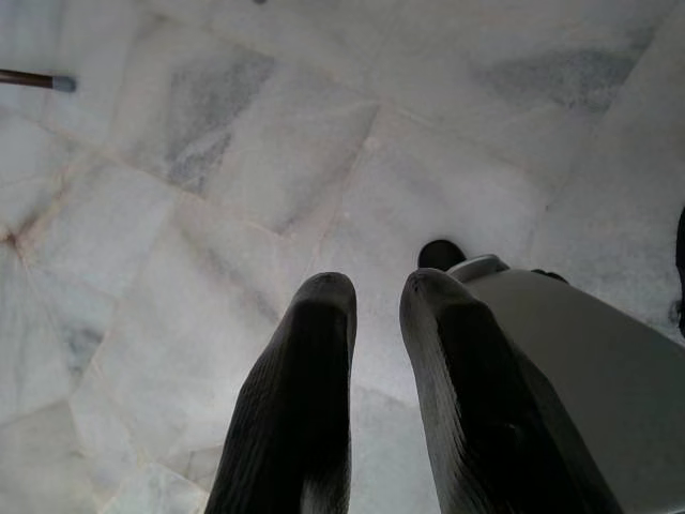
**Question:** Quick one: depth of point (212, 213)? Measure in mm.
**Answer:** 728

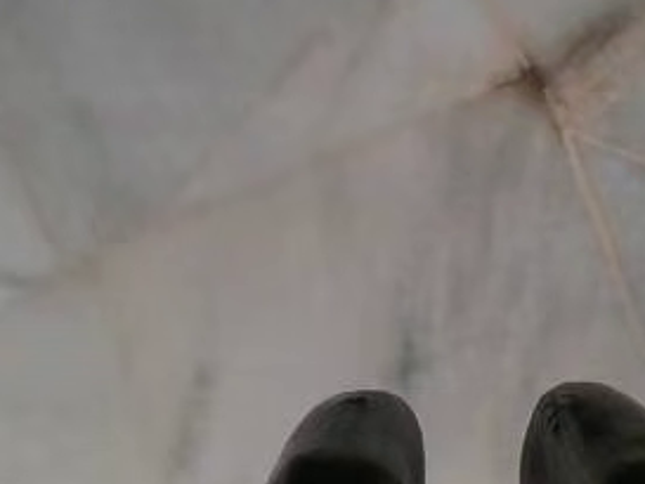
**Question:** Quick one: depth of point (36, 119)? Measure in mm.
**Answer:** 843

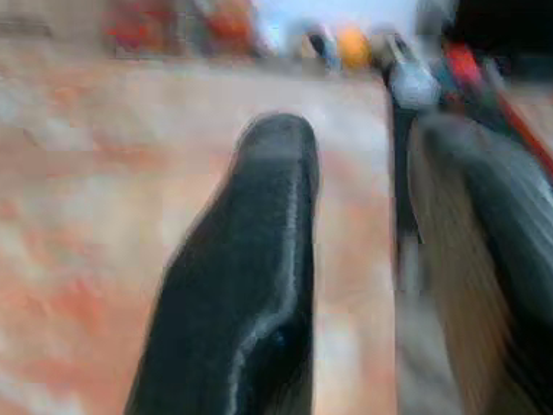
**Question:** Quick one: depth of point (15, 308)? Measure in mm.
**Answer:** 337

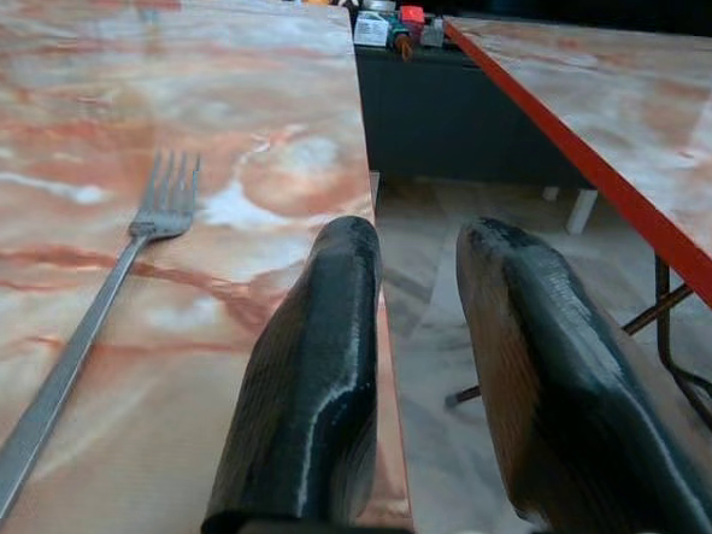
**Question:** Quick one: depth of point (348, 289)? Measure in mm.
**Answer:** 69

